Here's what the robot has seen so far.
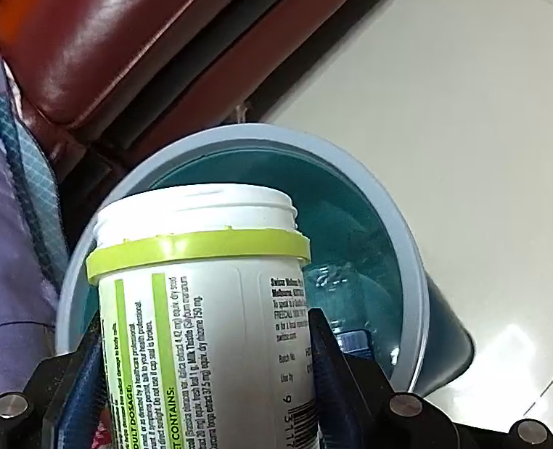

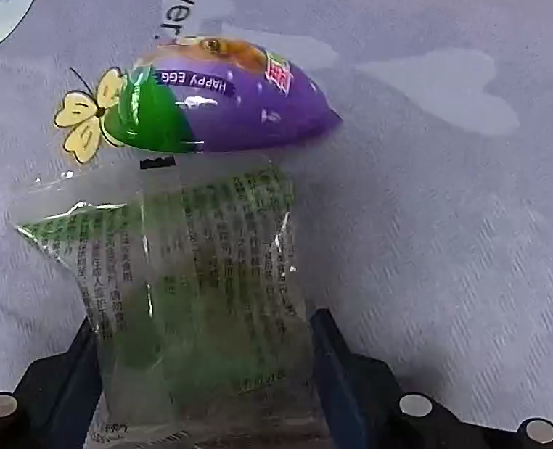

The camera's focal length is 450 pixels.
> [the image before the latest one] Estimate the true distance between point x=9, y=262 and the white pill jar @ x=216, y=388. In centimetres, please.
The distance is about 27.7 centimetres.
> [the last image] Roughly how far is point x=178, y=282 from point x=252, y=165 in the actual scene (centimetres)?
Around 3.8 centimetres.
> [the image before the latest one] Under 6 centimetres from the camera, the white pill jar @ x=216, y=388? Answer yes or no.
No.
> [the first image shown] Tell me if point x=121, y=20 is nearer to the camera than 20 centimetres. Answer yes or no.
No.
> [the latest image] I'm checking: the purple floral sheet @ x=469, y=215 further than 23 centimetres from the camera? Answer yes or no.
No.
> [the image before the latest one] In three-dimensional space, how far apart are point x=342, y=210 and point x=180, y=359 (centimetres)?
Straight line: 20.6 centimetres.
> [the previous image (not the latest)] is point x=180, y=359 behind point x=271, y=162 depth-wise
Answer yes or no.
No.
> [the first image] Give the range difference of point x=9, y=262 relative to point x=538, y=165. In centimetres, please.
Something like -31.9 centimetres.
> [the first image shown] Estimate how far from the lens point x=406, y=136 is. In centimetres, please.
I'd say 71.5 centimetres.
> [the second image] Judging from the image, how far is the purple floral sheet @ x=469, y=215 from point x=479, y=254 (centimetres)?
Roughly 1.3 centimetres.
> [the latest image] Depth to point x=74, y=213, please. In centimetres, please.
Point x=74, y=213 sits about 11.2 centimetres away.
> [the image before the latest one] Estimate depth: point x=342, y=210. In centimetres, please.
It's about 28.1 centimetres away.
